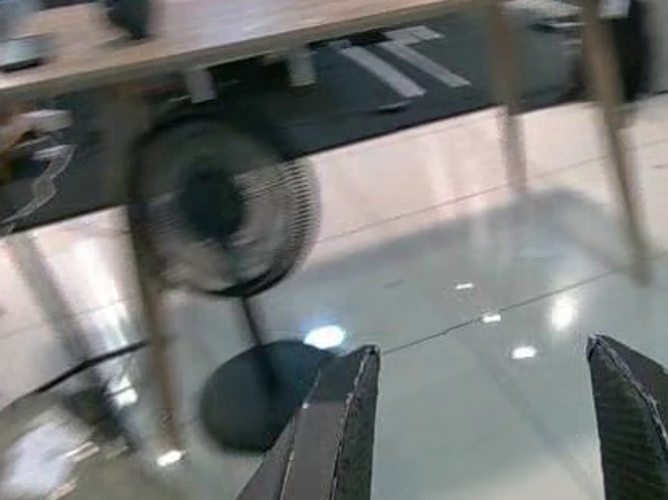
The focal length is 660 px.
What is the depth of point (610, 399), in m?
0.10
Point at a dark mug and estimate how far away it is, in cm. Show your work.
Pixel: (127, 2)
Edge pixels: (107, 12), (150, 12)
Size in the image = 150 - 107 = 43 px
Actual size ~ 5.8 cm
Depth = focal length * actual size / size in the image = 660 * 5.8 / 43 = 89.0 cm
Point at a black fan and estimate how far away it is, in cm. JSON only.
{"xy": [224, 206], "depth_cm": 101.2}
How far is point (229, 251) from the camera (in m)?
1.01
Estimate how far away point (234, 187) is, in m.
1.02
